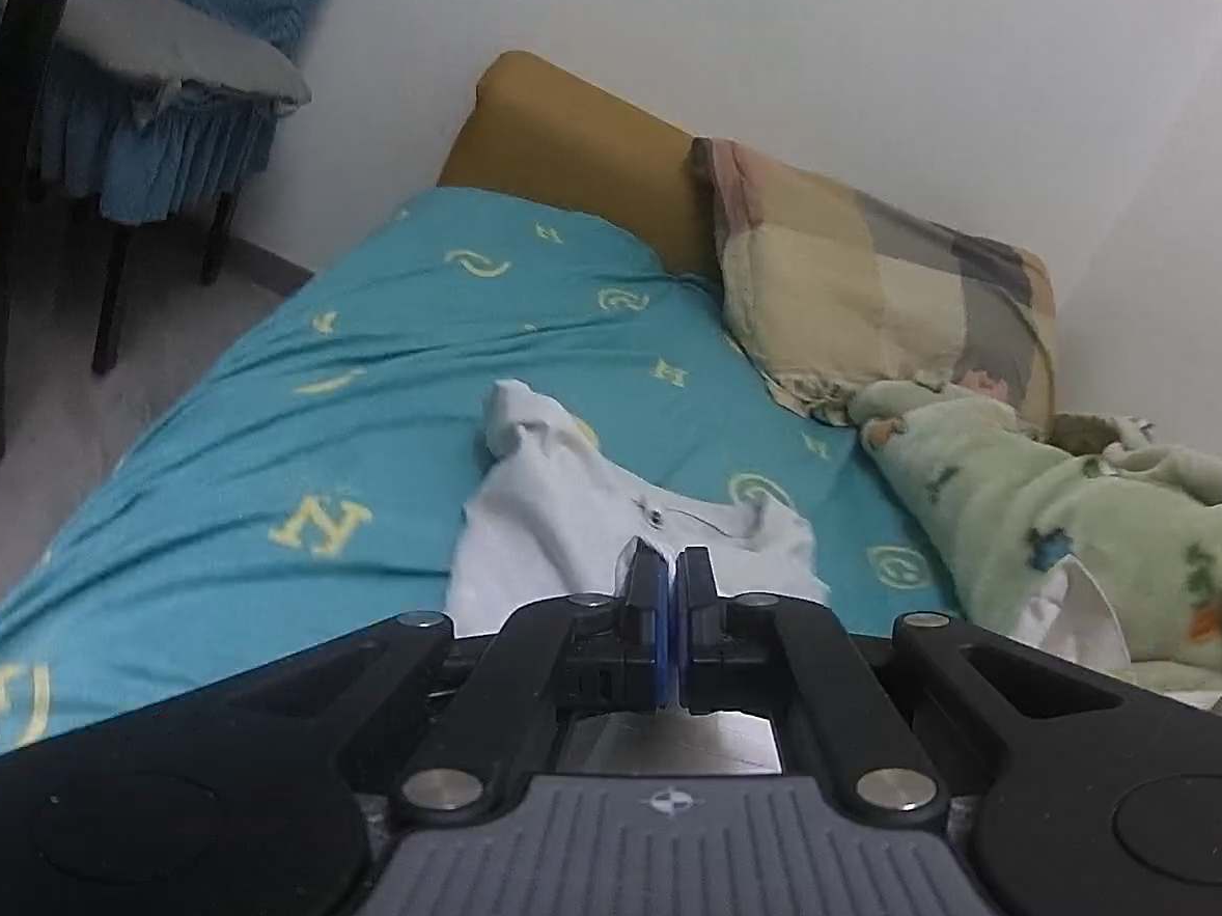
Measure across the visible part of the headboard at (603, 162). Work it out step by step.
Real size ≈ 37.3 cm
Endpoints: (472, 114), (709, 202)
Size in the image = √((709 - 472)² + (202 - 114)²) = 253 px
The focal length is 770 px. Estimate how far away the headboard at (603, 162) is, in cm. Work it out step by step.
Distance = focal length · real size / size in the image = 770 · 37.3 / 253 = 113.5 cm
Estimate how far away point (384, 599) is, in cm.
35.7
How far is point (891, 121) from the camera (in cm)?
121.3
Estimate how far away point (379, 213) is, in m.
1.240
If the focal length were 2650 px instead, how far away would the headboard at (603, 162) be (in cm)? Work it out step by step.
Distance = focal length · real size / size in the image = 2650 · 37.3 / 253 = 390.7 cm
